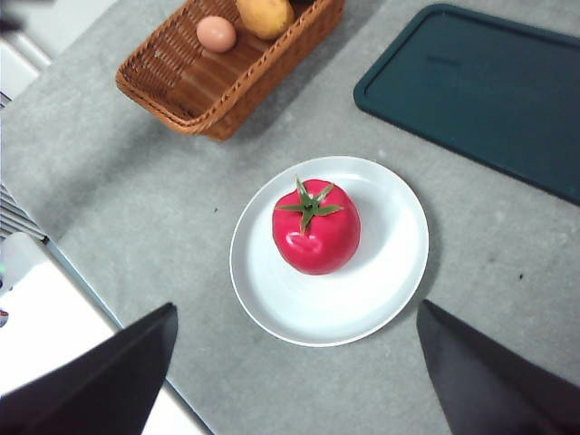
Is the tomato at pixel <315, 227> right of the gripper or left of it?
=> right
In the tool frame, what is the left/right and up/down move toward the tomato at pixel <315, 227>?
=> right: 1.5 cm / down: 5.7 cm
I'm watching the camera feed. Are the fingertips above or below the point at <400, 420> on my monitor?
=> above
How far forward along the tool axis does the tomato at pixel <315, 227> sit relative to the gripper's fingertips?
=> about 20.3 cm
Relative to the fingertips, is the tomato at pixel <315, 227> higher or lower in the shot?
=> higher
